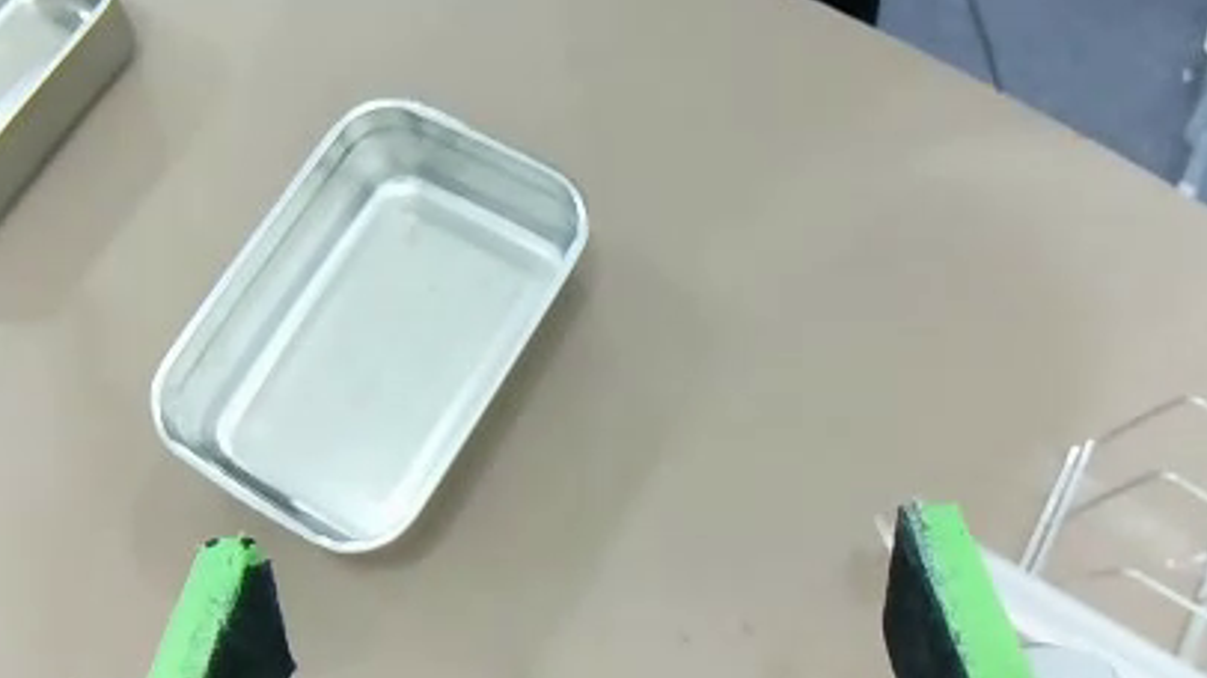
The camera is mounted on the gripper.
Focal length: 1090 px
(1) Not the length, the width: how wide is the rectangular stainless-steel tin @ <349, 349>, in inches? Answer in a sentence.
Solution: The width across the rectangular stainless-steel tin @ <349, 349> works out to 5.0 inches.
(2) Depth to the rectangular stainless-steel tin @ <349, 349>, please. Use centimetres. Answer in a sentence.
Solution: The rectangular stainless-steel tin @ <349, 349> appears at a camera distance of 49.1 centimetres.
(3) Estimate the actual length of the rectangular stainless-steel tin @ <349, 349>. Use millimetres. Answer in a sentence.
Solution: At full length, the rectangular stainless-steel tin @ <349, 349> measures close to 191 millimetres.
